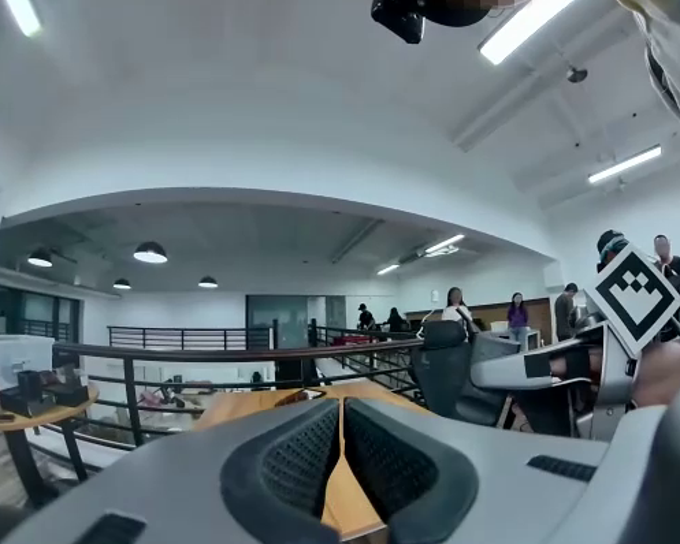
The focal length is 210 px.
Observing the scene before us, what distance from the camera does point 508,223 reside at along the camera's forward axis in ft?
8.879

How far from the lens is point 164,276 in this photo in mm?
6057

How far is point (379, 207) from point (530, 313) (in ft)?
15.952

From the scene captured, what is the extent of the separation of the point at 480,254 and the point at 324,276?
5.430m

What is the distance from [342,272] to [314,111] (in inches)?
255.20

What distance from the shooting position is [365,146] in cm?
209.7

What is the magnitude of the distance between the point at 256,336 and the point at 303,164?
7.059 m

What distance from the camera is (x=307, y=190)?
5.588 ft

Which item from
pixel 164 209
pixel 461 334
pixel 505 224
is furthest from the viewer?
pixel 164 209

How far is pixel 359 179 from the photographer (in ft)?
6.318

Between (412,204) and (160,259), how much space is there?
3.755 meters

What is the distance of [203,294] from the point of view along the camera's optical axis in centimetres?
655.2

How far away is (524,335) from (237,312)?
8409 mm

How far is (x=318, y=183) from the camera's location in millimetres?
1760

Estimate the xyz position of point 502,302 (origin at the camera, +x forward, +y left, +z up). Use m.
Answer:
(4.600, -4.321, -0.718)

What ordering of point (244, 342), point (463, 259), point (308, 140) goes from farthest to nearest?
point (244, 342), point (463, 259), point (308, 140)

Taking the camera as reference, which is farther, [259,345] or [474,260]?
[259,345]

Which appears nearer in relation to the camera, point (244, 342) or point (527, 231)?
point (527, 231)

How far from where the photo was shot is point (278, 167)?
5.529ft

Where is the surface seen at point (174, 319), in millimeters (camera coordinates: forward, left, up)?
(6049, 5876, -1532)

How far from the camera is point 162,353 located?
1.118 meters

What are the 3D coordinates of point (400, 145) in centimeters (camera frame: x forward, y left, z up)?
(228.5, -71.5, 154.2)

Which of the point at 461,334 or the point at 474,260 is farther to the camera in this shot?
the point at 474,260
